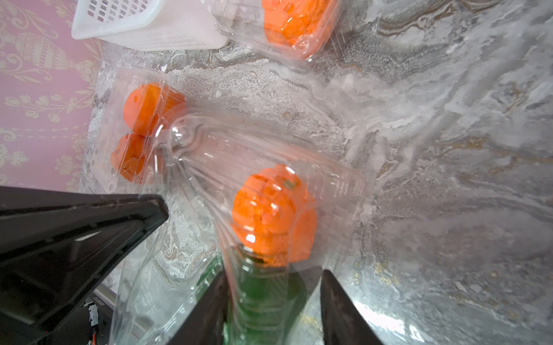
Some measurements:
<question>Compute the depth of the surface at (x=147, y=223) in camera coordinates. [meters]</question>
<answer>about 0.121 m</answer>
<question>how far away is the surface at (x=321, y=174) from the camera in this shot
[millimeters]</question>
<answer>about 189 mm</answer>
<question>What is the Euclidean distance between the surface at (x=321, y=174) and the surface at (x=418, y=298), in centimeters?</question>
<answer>about 10.7 cm</answer>
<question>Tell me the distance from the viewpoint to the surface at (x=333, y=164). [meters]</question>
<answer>about 0.184 m</answer>
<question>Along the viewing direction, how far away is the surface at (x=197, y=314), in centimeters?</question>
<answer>about 7.0 cm</answer>
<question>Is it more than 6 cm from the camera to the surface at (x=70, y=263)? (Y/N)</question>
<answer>Y</answer>
